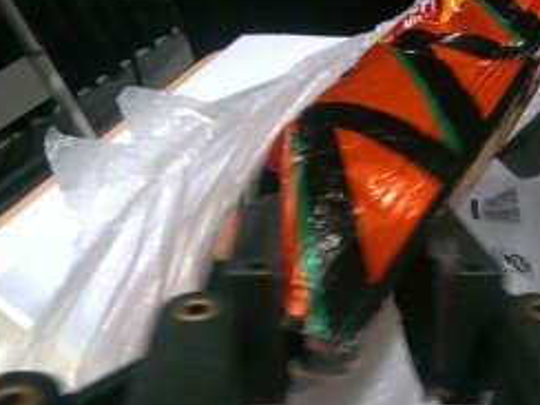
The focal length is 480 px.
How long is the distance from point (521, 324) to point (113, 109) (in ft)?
7.104

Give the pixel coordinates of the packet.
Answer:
(417, 120)

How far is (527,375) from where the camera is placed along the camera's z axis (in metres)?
0.060

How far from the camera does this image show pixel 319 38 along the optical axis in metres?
0.544

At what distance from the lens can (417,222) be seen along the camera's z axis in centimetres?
8.8

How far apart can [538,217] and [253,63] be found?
0.362 m

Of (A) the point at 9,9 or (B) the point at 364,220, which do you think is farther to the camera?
(A) the point at 9,9

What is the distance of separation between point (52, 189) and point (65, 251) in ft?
0.339

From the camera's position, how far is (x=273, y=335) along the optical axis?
0.079 m

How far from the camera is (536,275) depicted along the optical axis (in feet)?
0.799

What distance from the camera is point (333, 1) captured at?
1.342 meters

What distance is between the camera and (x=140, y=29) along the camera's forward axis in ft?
8.050

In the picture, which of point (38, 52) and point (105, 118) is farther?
point (105, 118)

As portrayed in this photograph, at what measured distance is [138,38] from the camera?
8.054 feet

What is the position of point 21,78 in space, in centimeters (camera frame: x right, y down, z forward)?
(-81.8, -40.8, 164.7)

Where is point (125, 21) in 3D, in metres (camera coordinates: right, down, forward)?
(-0.674, -0.849, 2.323)

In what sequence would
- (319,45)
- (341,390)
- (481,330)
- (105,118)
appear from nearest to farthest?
(481,330) → (341,390) → (319,45) → (105,118)

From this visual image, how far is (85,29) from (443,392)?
244.1cm
